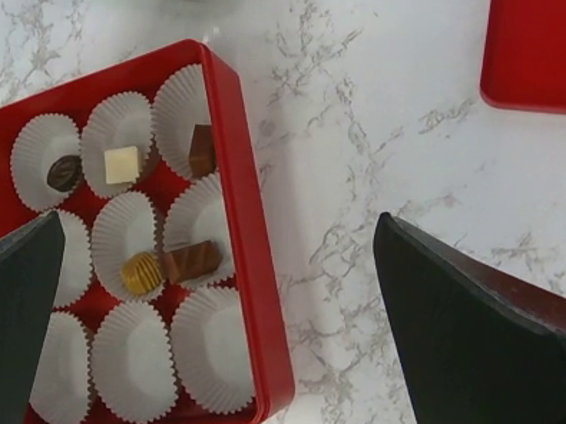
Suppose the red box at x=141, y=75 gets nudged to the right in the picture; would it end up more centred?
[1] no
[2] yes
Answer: [2]
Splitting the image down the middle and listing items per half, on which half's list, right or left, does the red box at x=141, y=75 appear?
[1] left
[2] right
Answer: [1]
